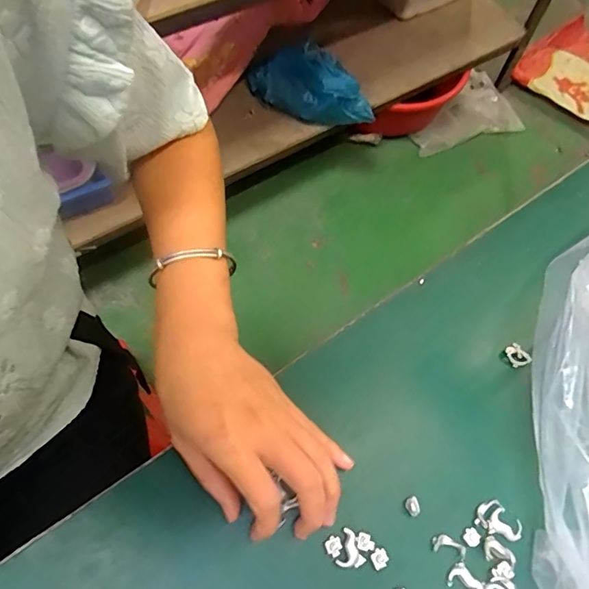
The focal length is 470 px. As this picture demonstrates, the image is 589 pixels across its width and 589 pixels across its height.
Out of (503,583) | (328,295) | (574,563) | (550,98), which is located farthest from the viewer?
(550,98)

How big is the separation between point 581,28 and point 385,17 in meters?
0.810

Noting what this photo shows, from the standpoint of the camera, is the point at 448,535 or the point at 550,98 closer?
the point at 448,535

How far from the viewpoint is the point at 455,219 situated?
46.80 inches

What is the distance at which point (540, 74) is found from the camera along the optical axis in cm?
147.6

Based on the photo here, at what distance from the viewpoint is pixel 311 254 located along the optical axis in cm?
118.5

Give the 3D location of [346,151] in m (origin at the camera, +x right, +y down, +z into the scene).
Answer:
(0.150, -0.416, 1.357)

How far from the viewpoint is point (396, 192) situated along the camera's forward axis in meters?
1.280

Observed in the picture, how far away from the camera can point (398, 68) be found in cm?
120.4

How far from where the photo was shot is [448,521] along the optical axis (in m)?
0.287

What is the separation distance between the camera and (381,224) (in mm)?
1206

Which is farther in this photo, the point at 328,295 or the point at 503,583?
the point at 328,295

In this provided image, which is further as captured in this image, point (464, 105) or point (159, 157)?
point (464, 105)

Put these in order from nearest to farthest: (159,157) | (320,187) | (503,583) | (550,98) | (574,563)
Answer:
(574,563), (503,583), (159,157), (320,187), (550,98)

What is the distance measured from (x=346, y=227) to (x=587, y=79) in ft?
3.080

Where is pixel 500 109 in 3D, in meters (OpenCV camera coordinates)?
(0.638, -0.571, 1.446)

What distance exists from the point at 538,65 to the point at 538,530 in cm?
163.1

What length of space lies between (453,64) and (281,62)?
46.6 centimetres

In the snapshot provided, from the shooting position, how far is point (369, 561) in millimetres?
271

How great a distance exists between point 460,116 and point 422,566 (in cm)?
139.3

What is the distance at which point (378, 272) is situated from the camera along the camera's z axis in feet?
3.692

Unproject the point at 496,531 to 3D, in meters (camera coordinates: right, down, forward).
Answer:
(0.122, 0.143, 0.283)

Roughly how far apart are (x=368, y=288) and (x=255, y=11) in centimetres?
71.6
